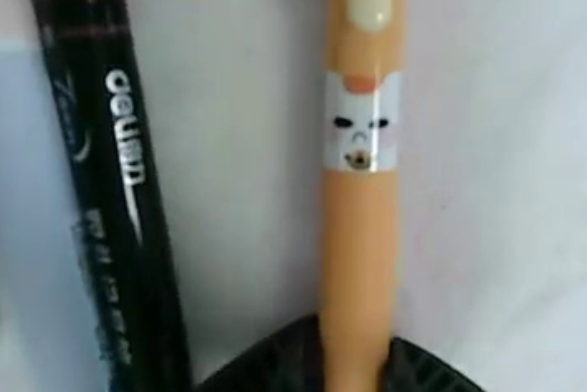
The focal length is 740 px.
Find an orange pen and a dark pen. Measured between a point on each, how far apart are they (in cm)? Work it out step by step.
Orange pen: at (359, 166), depth ≈ 12.5 cm
Dark pen: at (106, 151), depth ≈ 12.0 cm
Offset across the image ≈ 4.1 cm
Depth offset = 12.5 - 12.0 = 0.5 cm
Straight-line distance = √(offset across the image² + depth offset²) = √(4.1² + 0.5²) = 4.1 cm
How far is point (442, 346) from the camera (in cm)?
14.7
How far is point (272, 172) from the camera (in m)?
0.14
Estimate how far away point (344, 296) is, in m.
0.13
